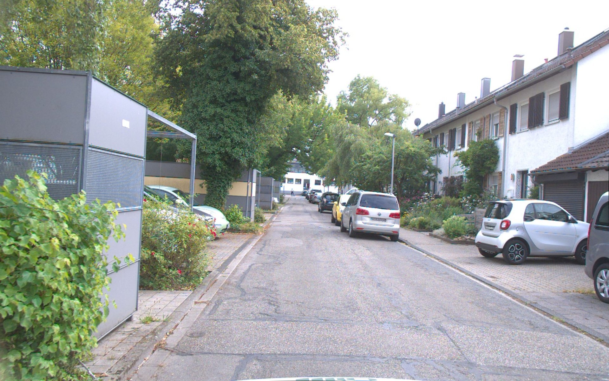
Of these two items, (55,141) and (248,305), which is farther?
(248,305)

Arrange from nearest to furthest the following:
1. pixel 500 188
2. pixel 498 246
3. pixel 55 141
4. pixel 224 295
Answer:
1. pixel 55 141
2. pixel 224 295
3. pixel 498 246
4. pixel 500 188

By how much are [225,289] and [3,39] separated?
4.43 meters

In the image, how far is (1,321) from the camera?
103 inches

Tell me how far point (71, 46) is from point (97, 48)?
1.14 feet

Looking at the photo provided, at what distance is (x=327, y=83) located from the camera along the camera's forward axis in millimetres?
19075

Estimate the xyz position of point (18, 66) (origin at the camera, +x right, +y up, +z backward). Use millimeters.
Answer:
(-2152, 854, -3786)

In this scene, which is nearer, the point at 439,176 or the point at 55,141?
the point at 55,141

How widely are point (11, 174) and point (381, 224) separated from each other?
1440cm

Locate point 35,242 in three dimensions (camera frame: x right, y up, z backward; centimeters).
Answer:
(-154, -29, -289)

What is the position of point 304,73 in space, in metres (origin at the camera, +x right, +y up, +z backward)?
(-0.17, 3.88, -18.36)

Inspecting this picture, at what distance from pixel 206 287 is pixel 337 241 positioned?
8752 mm

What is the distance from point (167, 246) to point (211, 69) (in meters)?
11.8

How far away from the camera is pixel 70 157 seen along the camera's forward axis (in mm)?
4108

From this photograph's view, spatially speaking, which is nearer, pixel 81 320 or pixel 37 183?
pixel 81 320

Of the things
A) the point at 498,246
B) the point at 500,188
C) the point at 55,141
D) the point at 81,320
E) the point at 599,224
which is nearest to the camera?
the point at 81,320

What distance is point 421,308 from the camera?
7077 mm

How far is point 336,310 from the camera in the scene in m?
6.62

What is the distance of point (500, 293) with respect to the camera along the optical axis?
350 inches

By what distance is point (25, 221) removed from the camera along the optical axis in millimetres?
2902

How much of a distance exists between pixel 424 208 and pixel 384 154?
5.61 meters

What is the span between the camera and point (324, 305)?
6.94 meters

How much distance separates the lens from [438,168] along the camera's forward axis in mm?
29774
